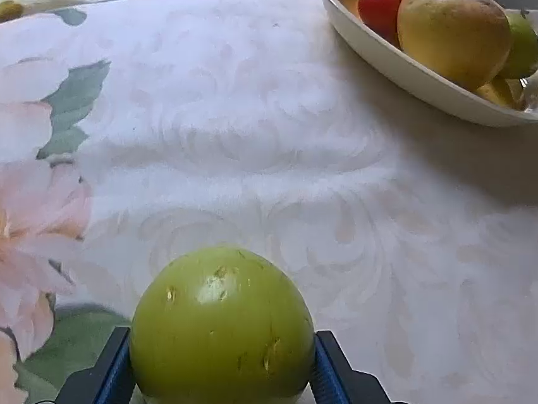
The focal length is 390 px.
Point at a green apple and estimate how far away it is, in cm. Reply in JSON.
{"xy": [221, 337], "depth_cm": 9.0}
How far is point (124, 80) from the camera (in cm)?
19.0
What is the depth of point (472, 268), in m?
0.16
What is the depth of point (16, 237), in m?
0.15
